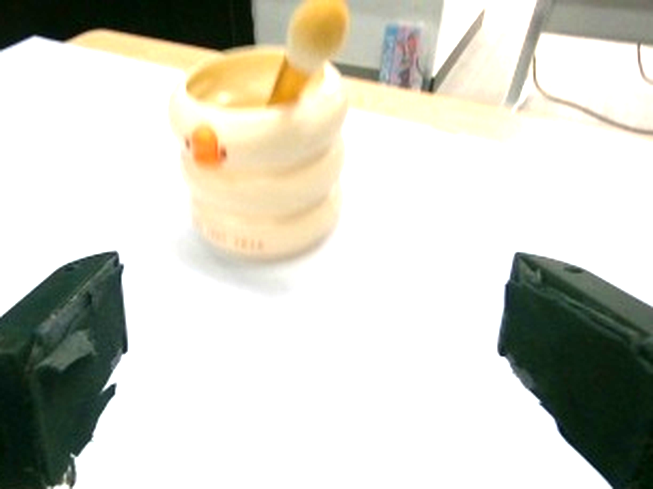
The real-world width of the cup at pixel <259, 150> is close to 0.092m.
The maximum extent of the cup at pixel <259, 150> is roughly 0.129m.
